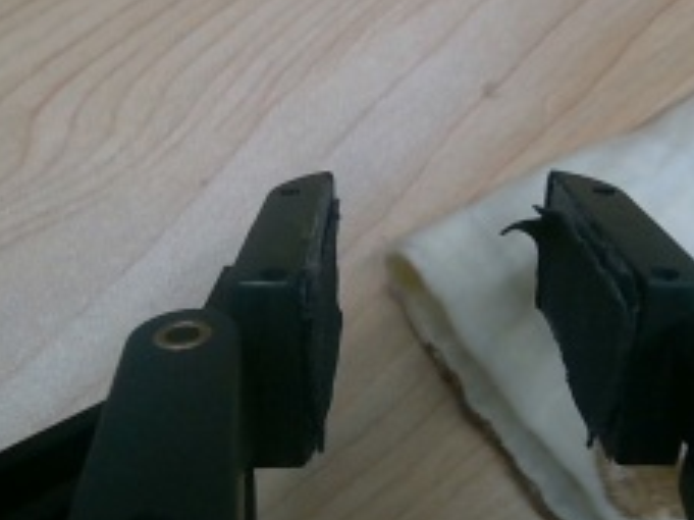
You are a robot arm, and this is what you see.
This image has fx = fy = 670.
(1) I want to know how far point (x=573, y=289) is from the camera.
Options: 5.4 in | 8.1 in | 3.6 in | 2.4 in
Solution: 3.6 in
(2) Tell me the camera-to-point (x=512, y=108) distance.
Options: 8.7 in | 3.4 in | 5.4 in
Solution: 5.4 in
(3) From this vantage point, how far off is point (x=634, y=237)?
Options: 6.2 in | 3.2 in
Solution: 3.2 in
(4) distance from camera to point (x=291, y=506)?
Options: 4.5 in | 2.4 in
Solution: 4.5 in
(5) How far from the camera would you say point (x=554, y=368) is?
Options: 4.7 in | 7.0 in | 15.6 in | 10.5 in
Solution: 4.7 in
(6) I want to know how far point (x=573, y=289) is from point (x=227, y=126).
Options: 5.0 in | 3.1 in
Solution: 3.1 in
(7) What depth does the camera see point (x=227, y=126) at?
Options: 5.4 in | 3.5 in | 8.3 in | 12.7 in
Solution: 5.4 in
